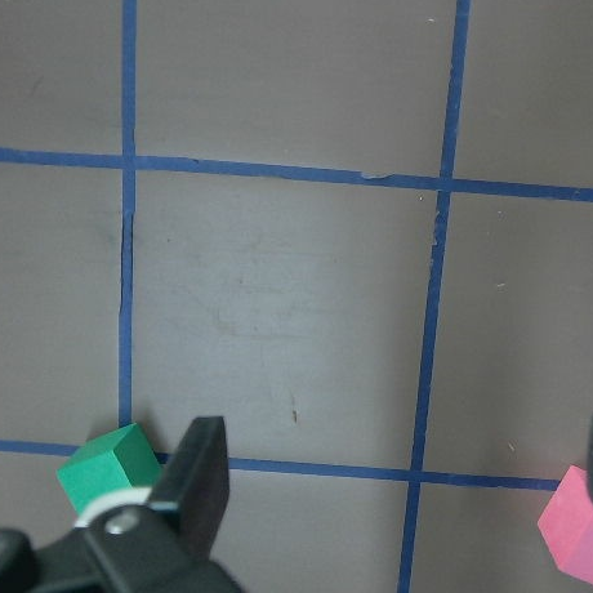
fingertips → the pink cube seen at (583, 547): 0.355 m
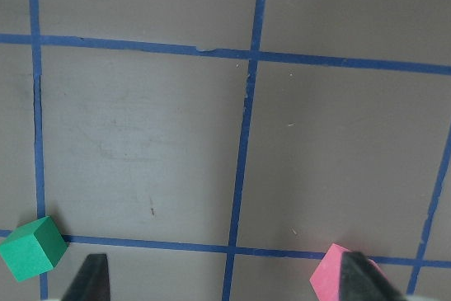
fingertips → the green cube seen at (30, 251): 0.344 m
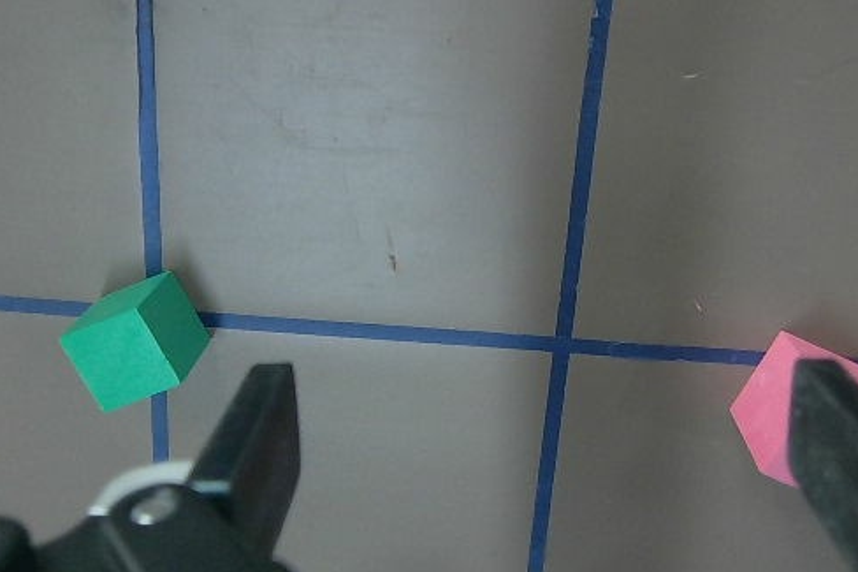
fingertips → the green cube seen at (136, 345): 0.338 m
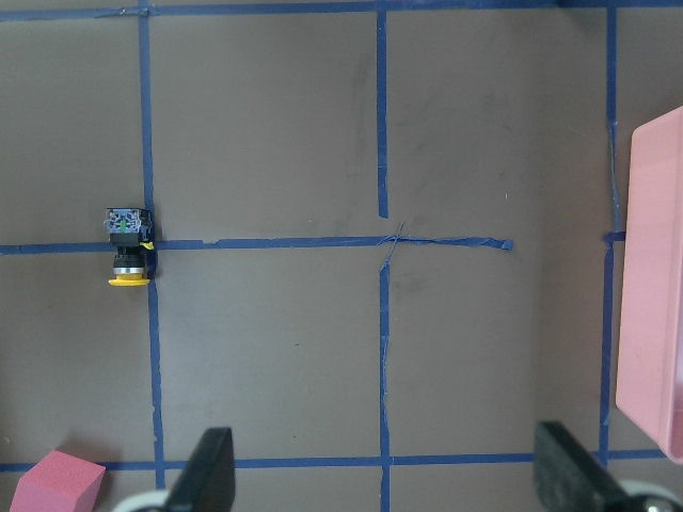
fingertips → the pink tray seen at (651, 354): 0.409 m
